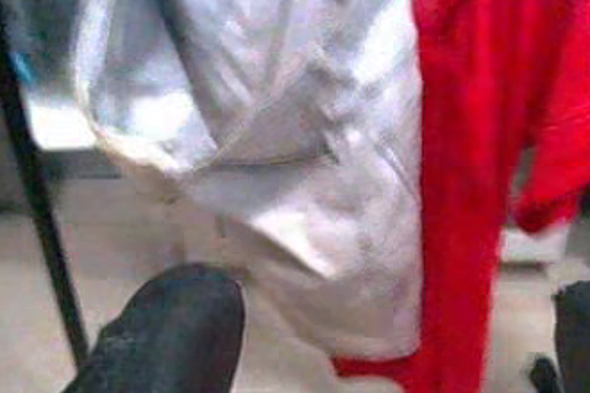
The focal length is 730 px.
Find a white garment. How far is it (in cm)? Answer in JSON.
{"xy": [247, 65], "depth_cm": 65.7}
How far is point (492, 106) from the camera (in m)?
0.623
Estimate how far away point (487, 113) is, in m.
0.624
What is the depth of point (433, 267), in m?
0.742
